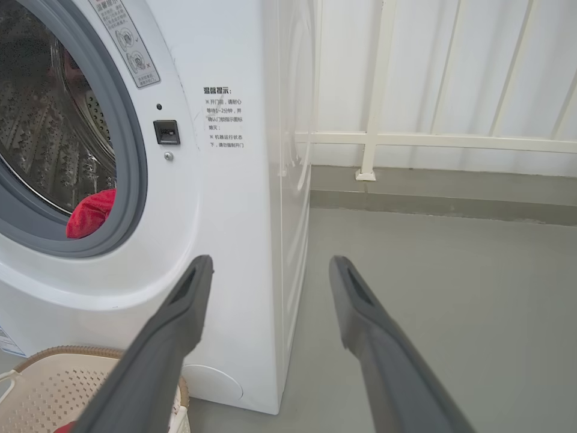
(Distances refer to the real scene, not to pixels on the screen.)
Prompt: What's the spatial distance between the spot at <73, 352> and the spot at <229, 281>?
Response: Around 33.4 centimeters, point to point.

Prompt: Using depth, how far is the spot at <41, 224> from the spot at <128, 365>?
Response: That's roughly 47.8 centimeters.

Prompt: Measure how far the spot at <454, 228> and the spot at <214, 353> are from each other.
Response: Best guess: 92.0 centimeters.

Prompt: how much deeper in the frame is the spot at <454, 228> than the spot at <229, 281>
Response: Estimated 70.3 centimeters.

Prompt: Let me know the depth of the spot at <293, 45>.
Response: The camera is 32.4 centimeters from the spot at <293, 45>.

